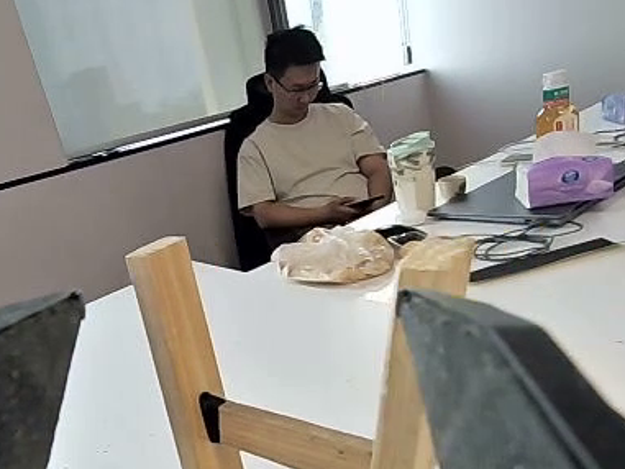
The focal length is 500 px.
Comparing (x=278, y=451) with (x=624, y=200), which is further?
(x=624, y=200)

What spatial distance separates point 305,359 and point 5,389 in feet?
1.61

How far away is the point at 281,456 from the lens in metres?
0.21

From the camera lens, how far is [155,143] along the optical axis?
1.56 metres

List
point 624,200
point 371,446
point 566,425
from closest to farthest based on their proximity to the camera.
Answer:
point 566,425, point 371,446, point 624,200

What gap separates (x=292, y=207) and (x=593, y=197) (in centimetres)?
82.1

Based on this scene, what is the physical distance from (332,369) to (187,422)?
290 millimetres

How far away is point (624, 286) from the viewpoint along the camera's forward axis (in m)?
0.57

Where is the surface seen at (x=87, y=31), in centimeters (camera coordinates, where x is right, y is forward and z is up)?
(-69.1, 151.8, 62.2)

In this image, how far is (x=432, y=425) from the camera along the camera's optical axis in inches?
3.49

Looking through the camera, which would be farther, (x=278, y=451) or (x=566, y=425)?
(x=278, y=451)

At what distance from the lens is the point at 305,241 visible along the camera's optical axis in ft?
2.76

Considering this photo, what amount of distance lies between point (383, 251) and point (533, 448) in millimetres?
696

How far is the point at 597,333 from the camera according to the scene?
0.50 meters

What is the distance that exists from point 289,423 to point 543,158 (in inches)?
29.90

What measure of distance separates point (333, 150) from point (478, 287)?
0.98m

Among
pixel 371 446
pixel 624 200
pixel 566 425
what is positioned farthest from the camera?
pixel 624 200

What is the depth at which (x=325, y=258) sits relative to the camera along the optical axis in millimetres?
767

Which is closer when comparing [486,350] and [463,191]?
[486,350]

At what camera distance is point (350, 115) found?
1.59 meters

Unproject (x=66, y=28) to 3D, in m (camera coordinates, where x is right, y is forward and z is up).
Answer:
(-0.739, 1.478, 0.618)

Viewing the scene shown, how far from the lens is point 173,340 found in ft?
0.76

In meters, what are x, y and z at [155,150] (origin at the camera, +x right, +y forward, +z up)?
(-0.501, 1.560, 0.268)
